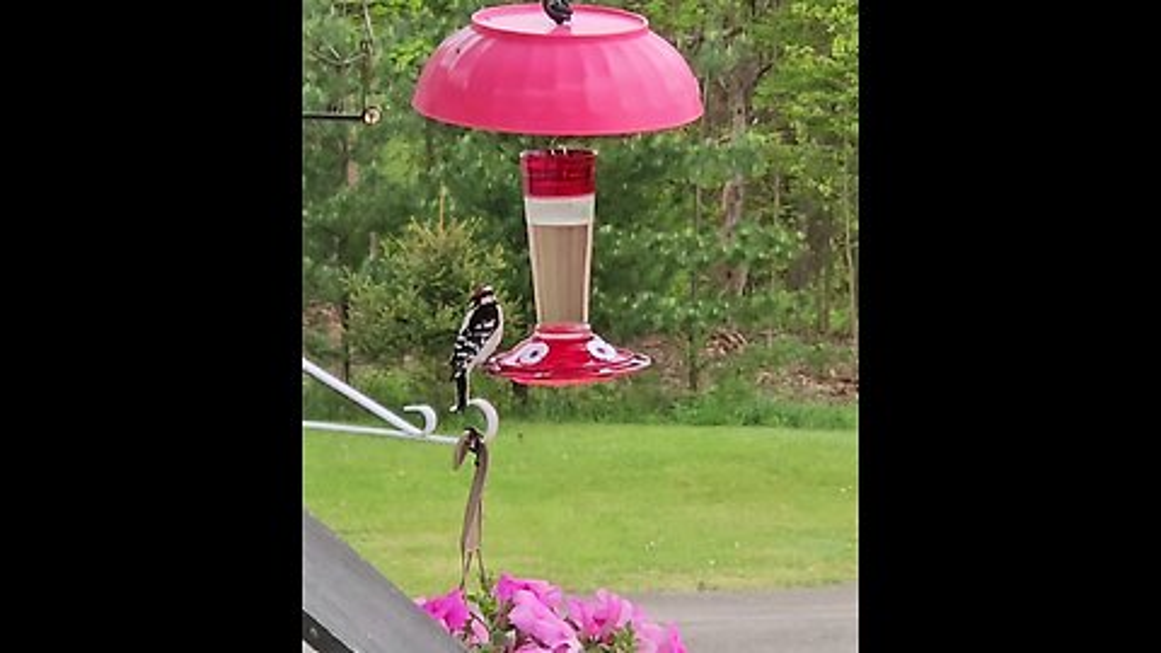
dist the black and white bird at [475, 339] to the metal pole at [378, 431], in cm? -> 128.1 cm
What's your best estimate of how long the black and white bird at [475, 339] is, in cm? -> 13.8 cm
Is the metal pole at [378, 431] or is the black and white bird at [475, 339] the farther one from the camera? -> The metal pole
